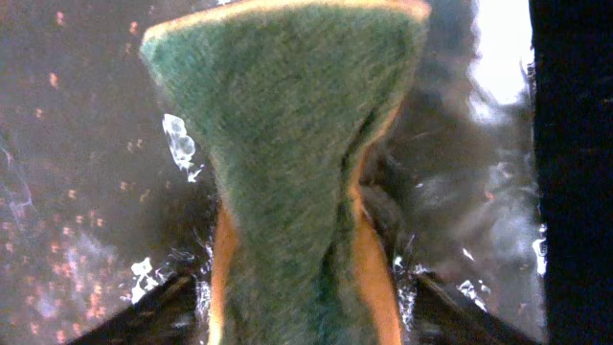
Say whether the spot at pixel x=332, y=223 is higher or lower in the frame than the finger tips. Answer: Higher.
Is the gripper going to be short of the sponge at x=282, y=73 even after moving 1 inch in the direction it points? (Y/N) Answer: N.
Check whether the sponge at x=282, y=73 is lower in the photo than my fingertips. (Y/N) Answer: N.
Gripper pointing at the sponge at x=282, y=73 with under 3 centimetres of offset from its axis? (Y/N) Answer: N.
